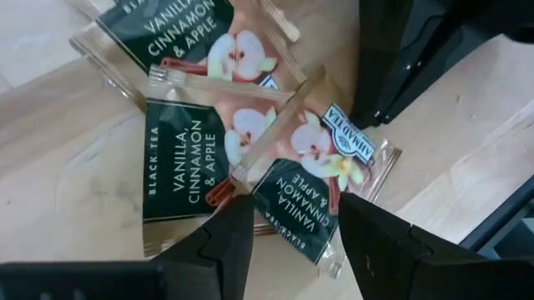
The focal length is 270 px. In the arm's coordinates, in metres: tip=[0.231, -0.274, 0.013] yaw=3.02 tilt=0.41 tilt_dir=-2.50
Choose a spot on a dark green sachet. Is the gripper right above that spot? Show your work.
Dark green sachet: pixel (304, 200)
Spot straight below the gripper: (289, 197)
Gap right in the picture ≈ 0.007 m
Gap up in the picture ≈ -0.002 m
Picture right, in the arm's axes = (cos(yaw), sin(yaw)) = (cos(3.02), sin(3.02)) = (-0.993, 0.121)
Picture up, in the arm's axes = (-sin(yaw), cos(yaw)) = (-0.121, -0.993)
Move = gap right × picture right + gap up × picture up = 0.007 × (-0.993, 0.121) + (-0.002) × (-0.121, -0.993) = (-0.007, 0.003) m
Target = tip + move = (0.231, -0.274) + (-0.007, 0.003) = (0.224, -0.271) m
Distance to move = √((-0.007)² + 0.003²) = 0.008 m
Lined up (within 0.02 m)? 0.008 < 0.02, so yes
